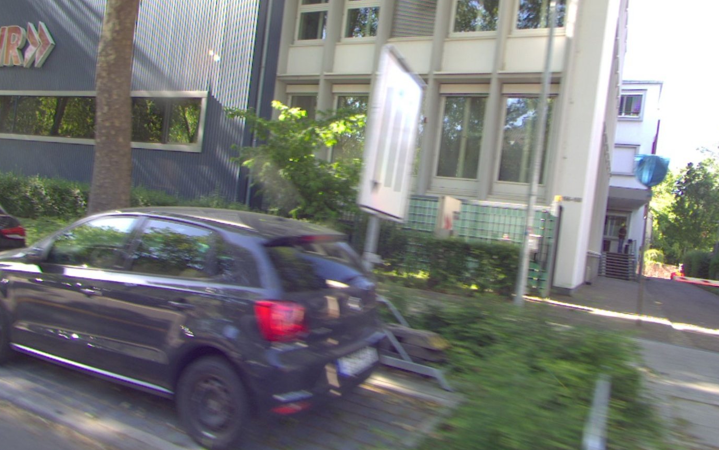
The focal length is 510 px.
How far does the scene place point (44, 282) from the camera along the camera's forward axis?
13.2 ft

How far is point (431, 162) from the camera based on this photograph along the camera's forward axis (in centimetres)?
1521

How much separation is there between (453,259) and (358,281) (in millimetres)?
6537

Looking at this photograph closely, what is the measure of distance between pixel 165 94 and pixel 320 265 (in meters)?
16.1

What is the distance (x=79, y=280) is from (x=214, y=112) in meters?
13.8

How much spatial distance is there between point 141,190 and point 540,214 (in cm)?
1099

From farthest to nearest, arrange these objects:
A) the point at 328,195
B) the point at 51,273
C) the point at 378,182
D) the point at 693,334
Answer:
the point at 328,195, the point at 693,334, the point at 378,182, the point at 51,273

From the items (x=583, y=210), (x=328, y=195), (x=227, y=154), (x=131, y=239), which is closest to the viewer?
(x=131, y=239)

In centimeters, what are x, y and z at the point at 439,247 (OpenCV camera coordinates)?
(160, 44, 1023)

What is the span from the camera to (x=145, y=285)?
11.7 feet

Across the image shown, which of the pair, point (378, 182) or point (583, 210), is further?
point (583, 210)

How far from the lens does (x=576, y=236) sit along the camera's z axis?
1322cm

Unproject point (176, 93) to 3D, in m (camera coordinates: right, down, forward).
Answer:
(-6.07, -4.20, 17.60)

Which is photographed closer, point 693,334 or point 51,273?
point 51,273

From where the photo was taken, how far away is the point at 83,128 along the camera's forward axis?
20.0 m

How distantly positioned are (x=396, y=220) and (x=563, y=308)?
6.77m

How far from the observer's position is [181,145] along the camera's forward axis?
57.9 ft

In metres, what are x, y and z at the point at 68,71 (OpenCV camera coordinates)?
(-11.04, -5.59, 20.35)

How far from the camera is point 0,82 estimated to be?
73.7ft

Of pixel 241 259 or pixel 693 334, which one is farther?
pixel 693 334

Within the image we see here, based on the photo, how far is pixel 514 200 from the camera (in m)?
13.8

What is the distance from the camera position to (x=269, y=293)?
3.18 meters

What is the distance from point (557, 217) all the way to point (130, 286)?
10.6m
